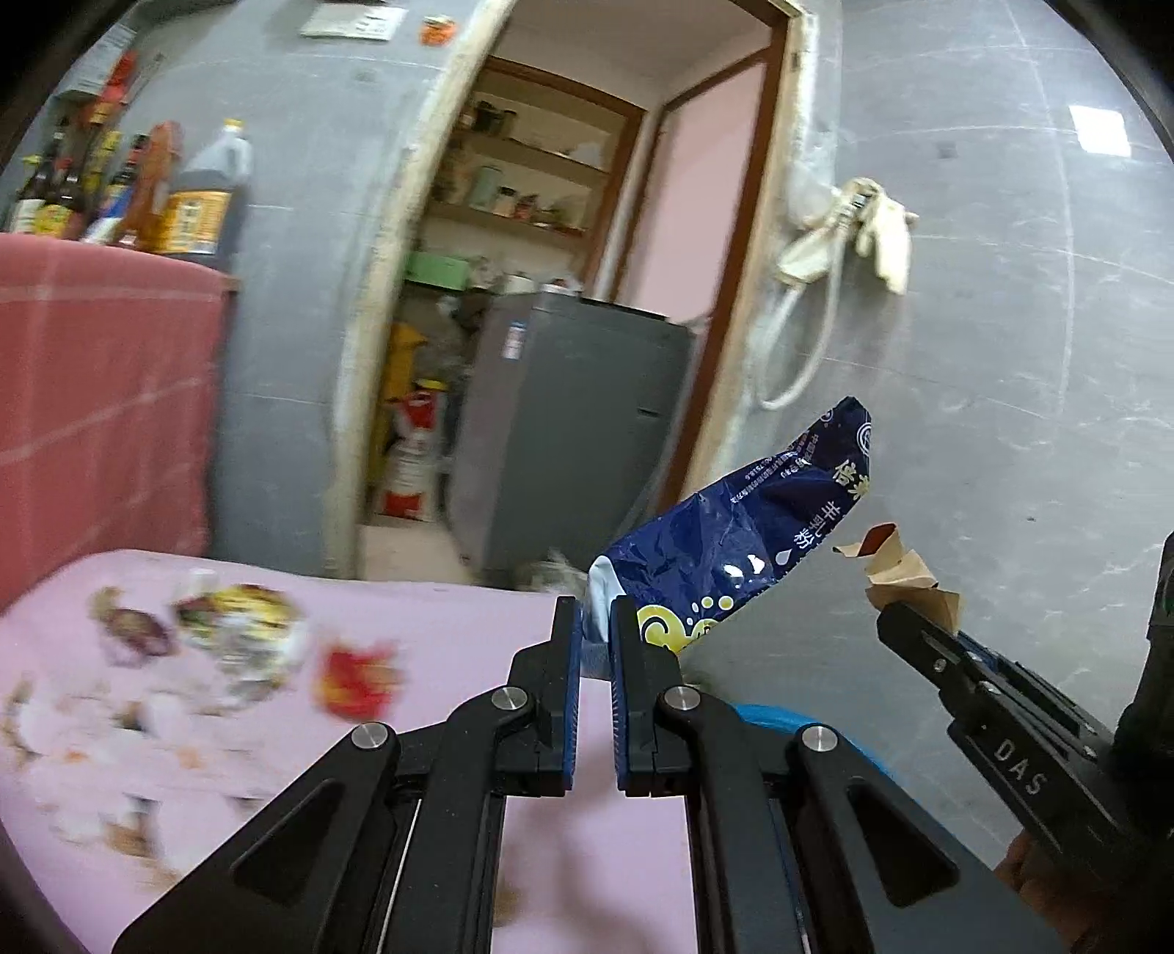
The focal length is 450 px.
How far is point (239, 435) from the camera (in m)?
0.549
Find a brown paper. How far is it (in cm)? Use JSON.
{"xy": [899, 574], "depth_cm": 14.8}
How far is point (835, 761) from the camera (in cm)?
5.7
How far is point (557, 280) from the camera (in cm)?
190.4
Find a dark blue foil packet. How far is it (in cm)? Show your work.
Position in the image: (698, 561)
Opposite edges: (694, 494), (757, 594)
Apparent span = √((757 - 694)² + (594 - 494)²) = 118 px
Actual span ≈ 4.1 cm
Distance = focal length · actual span / apparent span = 450 · 4.1 / 118 = 15.6 cm
